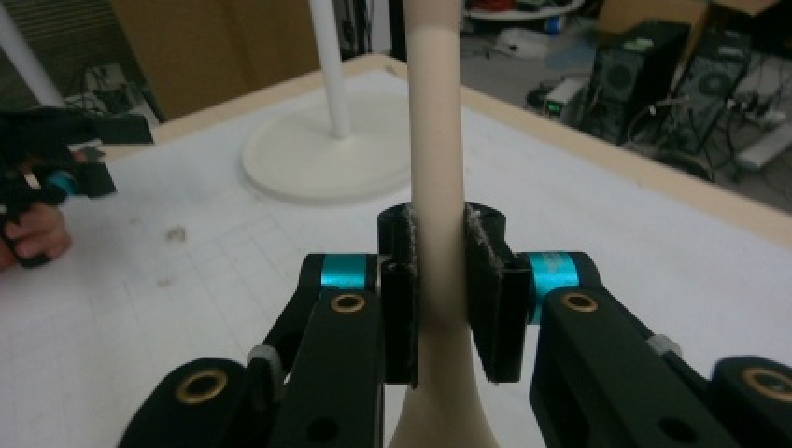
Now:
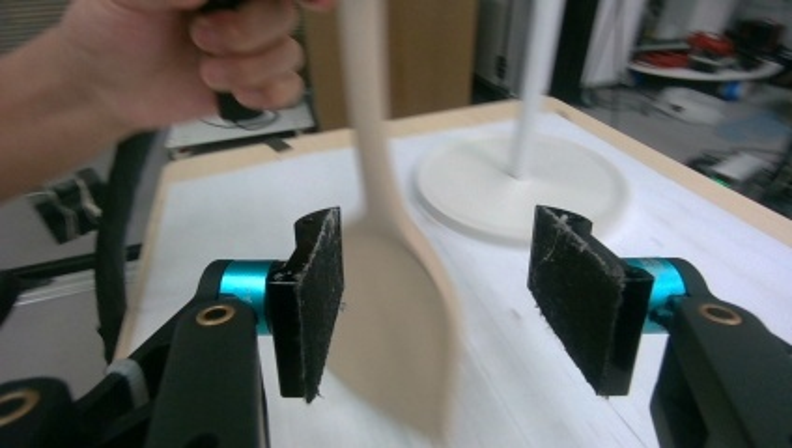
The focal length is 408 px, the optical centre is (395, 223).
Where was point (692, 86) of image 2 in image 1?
[523, 26]
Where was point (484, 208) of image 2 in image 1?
[311, 174]
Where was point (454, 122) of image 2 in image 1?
[285, 94]
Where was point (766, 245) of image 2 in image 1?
[550, 154]
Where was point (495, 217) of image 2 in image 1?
[322, 180]
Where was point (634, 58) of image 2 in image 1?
[469, 6]
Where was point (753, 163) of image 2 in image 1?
[575, 87]
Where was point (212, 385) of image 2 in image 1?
on the gripper
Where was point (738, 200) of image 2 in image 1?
[535, 121]
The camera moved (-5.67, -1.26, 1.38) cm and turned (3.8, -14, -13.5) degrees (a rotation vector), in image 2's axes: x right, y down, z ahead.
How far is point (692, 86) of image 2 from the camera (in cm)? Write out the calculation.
Same point in image 1: (523, 26)
Lens distortion: small
Corrected for the turn = (523, 26) rotated by (-3.8, 14, 13.5) degrees = (684, 86)
Disparity in x = 684 - 692 = -8 px, too small to triangulate
Estimated depth ≈ 233.4 cm
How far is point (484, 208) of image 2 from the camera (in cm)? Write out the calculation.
Same point in image 1: (311, 174)
Lens distortion: small
Corrected for the turn = (311, 174) rotated by (-3.8, 14, 13.5) degrees = (421, 196)
Disparity in x = 421 - 484 = -63 px
Pixels from centre = 421 - 395 = 26 px
Depth = (focal length * move right - pixels from centre * move ahead) / disparity = (408 * (-5.67) - 26 * 1.38) / (-63) = (-2313.36 - 35.88) / (-63) = -2349.24 / (-63) = 37.3 cm
